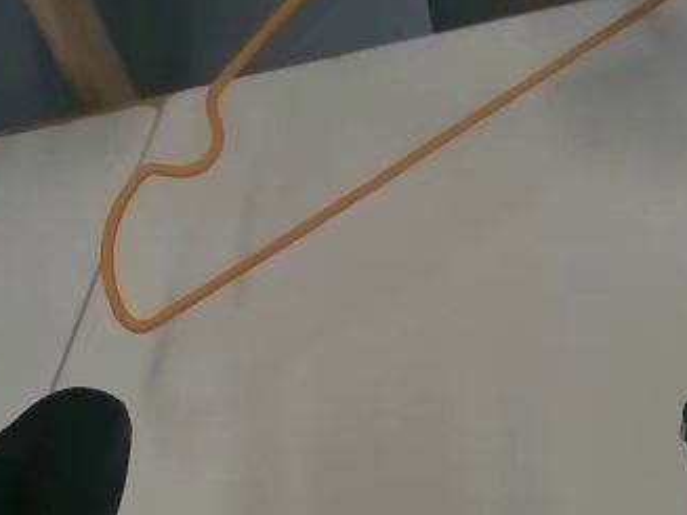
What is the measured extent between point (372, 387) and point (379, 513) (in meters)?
0.056

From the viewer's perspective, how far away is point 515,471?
0.258 m

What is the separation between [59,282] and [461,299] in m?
0.213

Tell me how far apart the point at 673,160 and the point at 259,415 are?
20.0 cm

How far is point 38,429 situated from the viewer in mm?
85

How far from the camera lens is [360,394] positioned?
304 millimetres

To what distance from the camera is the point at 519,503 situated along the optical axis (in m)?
0.249

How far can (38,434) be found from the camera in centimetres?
8.3

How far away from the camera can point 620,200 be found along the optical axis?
34.3cm

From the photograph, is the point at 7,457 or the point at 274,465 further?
the point at 274,465

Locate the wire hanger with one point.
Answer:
(301, 228)

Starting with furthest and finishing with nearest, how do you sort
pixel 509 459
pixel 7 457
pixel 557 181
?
1. pixel 557 181
2. pixel 509 459
3. pixel 7 457

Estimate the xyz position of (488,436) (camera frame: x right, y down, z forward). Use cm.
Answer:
(4.8, 6.0, 27.3)

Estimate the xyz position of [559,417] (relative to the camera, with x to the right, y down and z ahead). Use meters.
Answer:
(0.071, 0.053, 0.270)

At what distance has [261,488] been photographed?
0.930 ft

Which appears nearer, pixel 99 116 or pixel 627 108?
pixel 627 108

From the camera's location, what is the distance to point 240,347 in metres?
0.343

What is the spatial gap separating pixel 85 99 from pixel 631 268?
0.438 m
